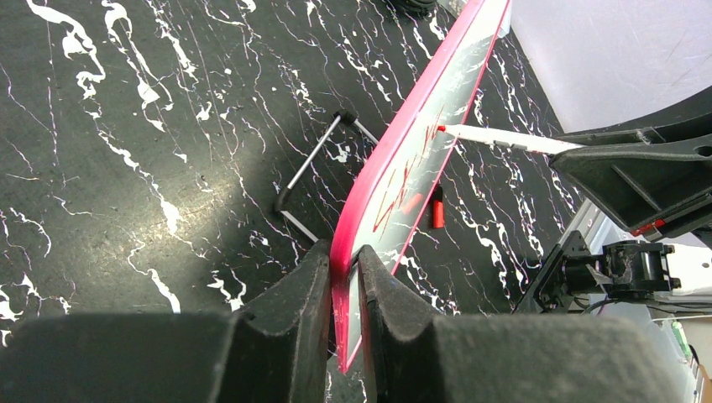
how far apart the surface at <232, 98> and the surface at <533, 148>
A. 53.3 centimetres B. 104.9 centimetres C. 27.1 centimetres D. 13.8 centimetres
C

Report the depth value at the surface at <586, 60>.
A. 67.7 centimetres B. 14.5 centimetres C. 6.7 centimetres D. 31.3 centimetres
A

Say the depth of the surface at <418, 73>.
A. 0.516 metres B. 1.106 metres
A

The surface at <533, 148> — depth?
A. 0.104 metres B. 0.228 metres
B

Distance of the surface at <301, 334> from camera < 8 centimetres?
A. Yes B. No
A

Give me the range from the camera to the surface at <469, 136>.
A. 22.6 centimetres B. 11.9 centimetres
A

